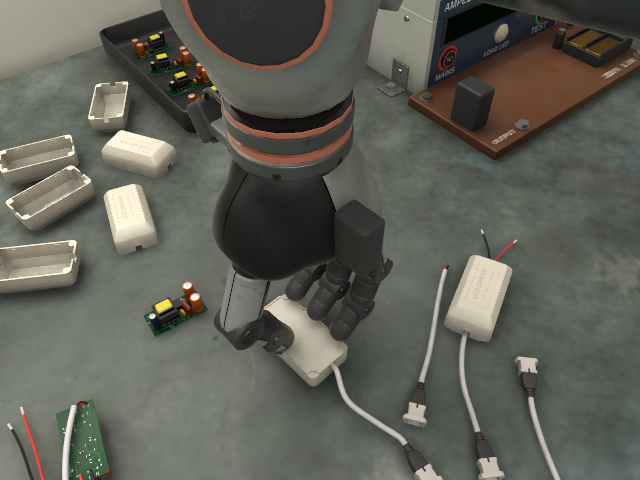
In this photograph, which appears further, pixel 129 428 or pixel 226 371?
pixel 226 371

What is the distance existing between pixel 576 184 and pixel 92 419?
45.2 centimetres

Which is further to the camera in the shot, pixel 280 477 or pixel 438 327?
pixel 438 327

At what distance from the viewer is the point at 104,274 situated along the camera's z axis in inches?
17.76

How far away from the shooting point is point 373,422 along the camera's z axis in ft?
1.166

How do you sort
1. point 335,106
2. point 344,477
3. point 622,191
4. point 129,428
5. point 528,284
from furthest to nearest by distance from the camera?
point 622,191, point 528,284, point 129,428, point 344,477, point 335,106

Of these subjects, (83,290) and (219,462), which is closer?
(219,462)

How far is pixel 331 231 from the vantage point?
26.4cm

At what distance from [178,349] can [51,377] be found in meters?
0.089

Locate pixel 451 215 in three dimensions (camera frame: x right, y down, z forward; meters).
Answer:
(0.117, -0.022, 0.492)

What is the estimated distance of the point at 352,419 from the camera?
36.6 centimetres

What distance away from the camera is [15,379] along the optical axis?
1.275 ft

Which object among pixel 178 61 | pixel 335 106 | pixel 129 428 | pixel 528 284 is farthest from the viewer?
pixel 178 61

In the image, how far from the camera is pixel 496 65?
0.636m

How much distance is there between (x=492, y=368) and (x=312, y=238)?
7.92 inches

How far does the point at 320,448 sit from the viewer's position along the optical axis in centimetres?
35.4

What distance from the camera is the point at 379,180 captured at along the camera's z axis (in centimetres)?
52.4

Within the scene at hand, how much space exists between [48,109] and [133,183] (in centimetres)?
17.2

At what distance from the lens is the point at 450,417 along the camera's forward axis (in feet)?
1.203

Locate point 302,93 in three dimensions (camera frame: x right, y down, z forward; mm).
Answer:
(-6, -54, 203)

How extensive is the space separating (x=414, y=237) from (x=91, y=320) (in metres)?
0.269

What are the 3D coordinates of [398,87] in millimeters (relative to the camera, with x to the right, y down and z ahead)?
(89, -173, 625)

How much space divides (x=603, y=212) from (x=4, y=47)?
0.675 metres
